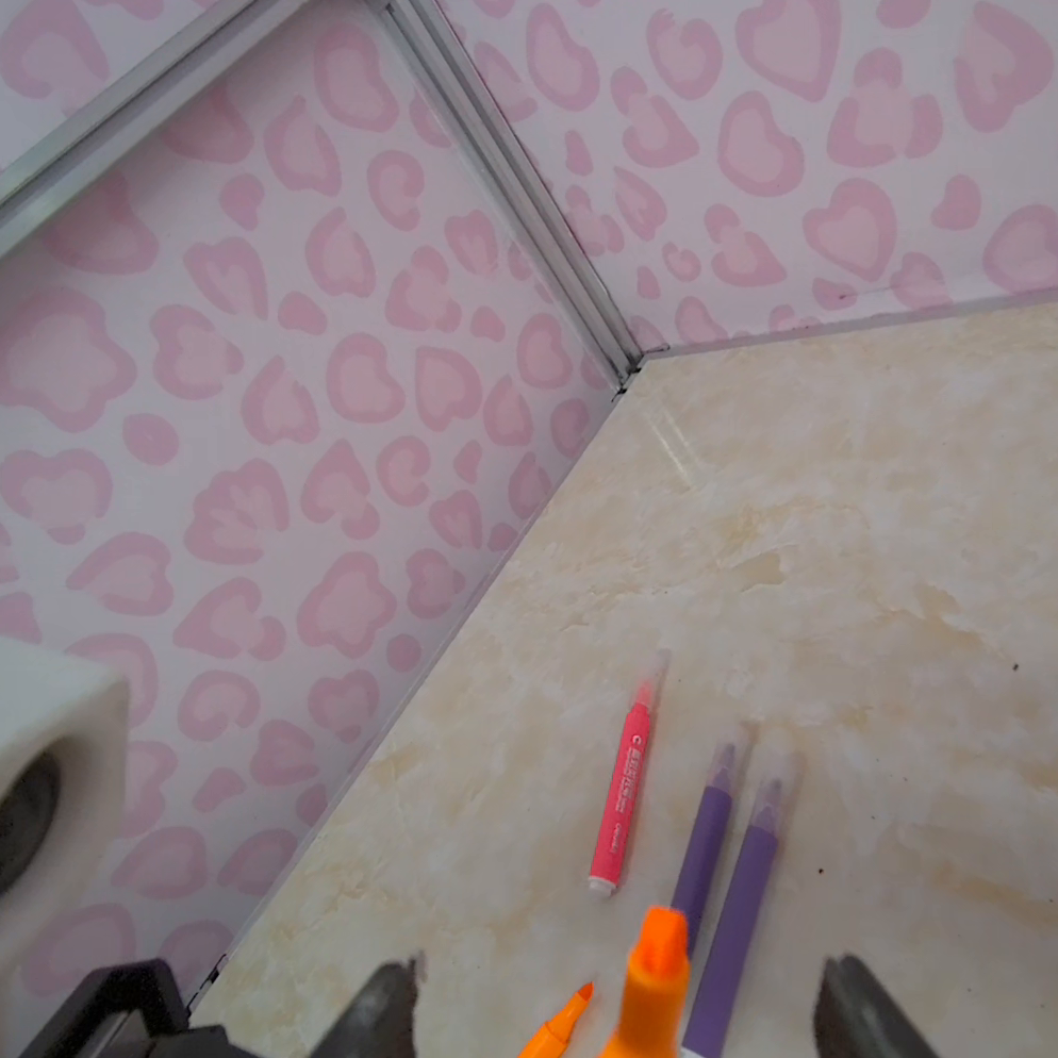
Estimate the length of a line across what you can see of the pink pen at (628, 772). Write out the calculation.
Real size ≈ 13.2 cm
Opposite edges: (602, 892), (651, 667)
Size in the image = √((651 − 602)² + (892 − 667)²) = 230 px
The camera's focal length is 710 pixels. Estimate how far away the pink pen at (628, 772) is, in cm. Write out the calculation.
Distance = focal length × real size / size in the image = 710 × 13.2 / 230 = 40.7 cm
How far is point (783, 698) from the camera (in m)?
0.39
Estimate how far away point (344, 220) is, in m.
0.60
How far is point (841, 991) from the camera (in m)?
0.08
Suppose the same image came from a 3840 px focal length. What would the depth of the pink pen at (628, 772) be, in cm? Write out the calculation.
Distance = focal length × real size / size in the image = 3840 × 13.2 / 230 = 220.4 cm
